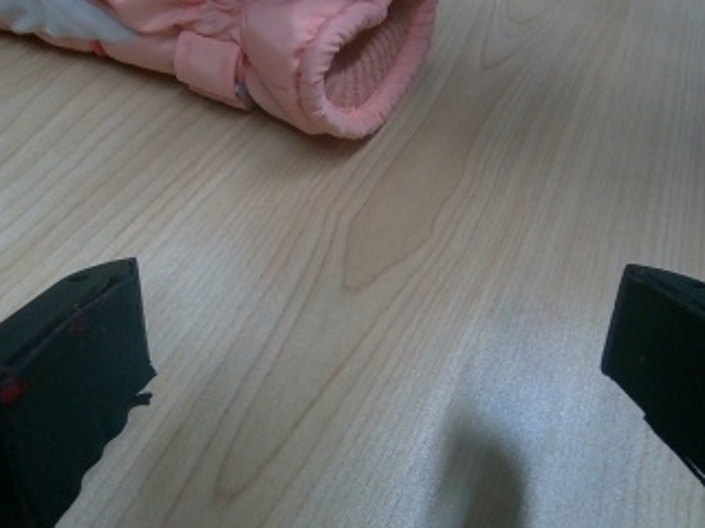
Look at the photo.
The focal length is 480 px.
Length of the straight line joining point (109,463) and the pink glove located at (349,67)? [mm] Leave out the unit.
132
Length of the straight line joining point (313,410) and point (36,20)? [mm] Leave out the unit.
164
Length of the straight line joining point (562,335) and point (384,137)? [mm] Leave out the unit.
87
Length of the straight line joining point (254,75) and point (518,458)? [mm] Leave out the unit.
127
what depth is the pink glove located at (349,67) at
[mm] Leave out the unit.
157
